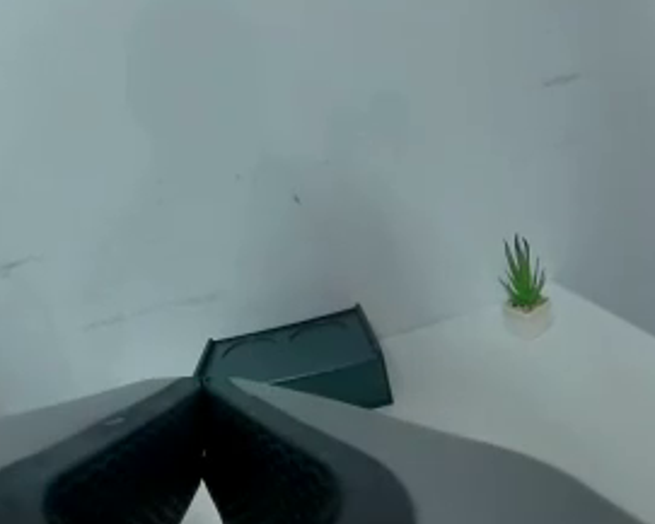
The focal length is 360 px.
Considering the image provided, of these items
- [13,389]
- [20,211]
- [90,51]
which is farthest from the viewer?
[13,389]

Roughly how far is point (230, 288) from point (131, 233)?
0.19m

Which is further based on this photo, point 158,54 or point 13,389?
point 13,389

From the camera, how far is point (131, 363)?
24.04 inches

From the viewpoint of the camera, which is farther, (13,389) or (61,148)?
(13,389)

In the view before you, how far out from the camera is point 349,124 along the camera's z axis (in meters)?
0.54

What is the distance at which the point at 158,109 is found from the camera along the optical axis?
1.656 feet

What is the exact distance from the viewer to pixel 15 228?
529 mm

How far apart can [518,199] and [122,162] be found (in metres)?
0.65

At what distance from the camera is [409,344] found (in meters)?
0.59

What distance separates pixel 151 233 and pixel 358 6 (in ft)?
1.64

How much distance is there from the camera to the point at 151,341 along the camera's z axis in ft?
1.97

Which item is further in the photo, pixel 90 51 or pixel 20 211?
pixel 20 211

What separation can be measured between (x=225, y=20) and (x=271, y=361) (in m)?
0.52

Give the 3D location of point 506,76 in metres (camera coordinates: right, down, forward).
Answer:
(0.300, -0.279, 0.543)

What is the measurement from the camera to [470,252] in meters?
0.60

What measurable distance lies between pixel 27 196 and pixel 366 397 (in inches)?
25.92

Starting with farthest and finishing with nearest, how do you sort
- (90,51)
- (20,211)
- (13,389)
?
(13,389) > (20,211) > (90,51)

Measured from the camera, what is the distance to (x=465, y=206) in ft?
1.92

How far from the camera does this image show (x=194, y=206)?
1.801 feet

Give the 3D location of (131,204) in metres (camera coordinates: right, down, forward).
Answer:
(-0.320, -0.091, 0.539)

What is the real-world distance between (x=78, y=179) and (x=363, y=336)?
529 mm

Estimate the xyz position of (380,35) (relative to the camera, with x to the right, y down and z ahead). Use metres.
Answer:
(0.099, -0.340, 0.511)
